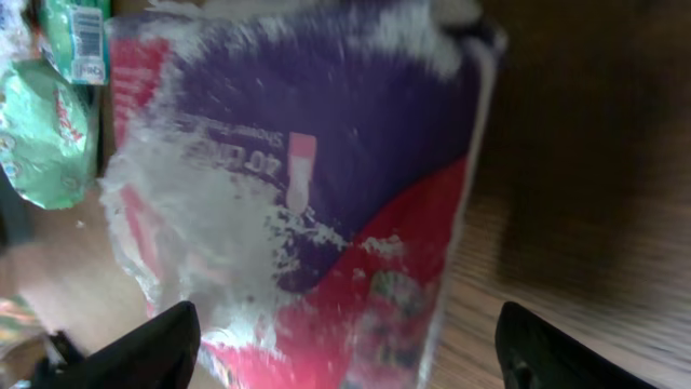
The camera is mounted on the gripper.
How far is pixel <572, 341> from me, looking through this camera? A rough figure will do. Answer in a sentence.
Pixel <572, 341> sits about 7 centimeters away.
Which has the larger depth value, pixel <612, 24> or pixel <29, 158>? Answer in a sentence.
It would be pixel <29, 158>.
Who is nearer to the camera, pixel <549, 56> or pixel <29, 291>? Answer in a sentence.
The nearer one is pixel <549, 56>.
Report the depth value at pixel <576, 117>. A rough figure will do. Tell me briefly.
9 centimeters from the camera.
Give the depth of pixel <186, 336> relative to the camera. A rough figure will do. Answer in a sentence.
Its depth is about 9 centimeters.
